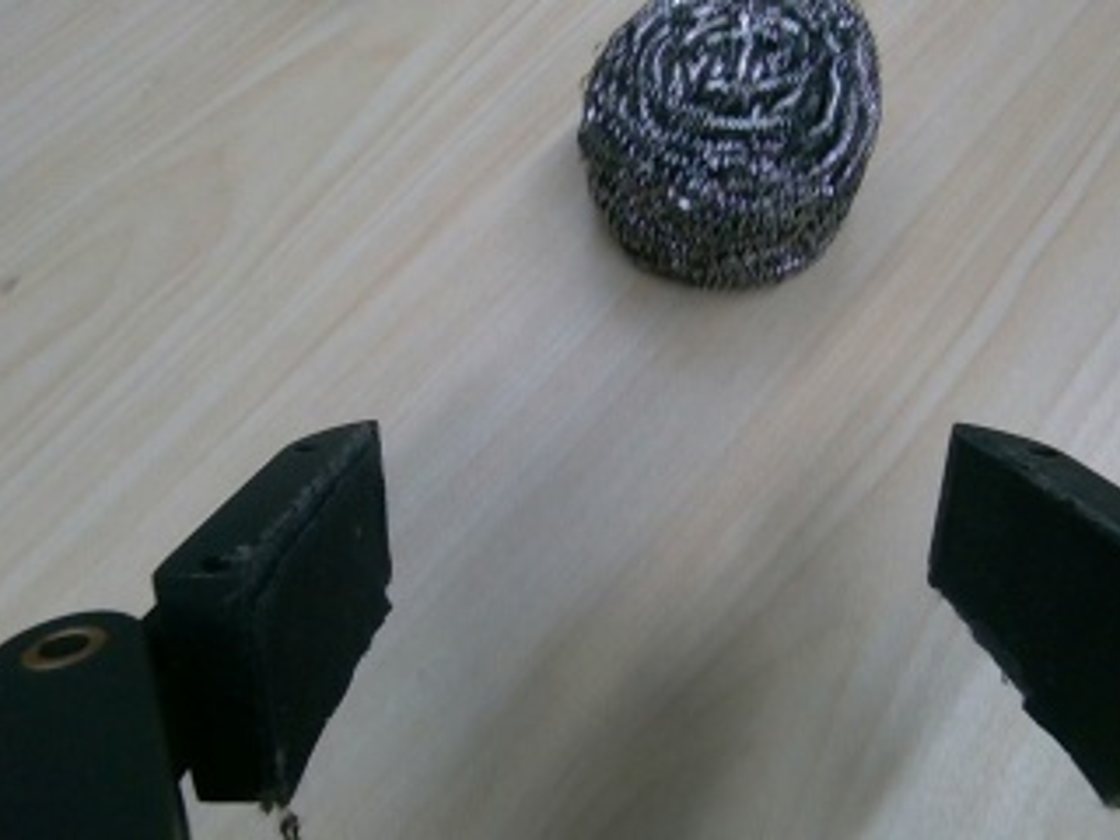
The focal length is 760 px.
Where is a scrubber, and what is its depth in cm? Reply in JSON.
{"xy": [733, 138], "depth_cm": 13.2}
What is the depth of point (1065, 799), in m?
0.125
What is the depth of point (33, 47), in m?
0.208
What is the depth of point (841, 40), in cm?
13.7
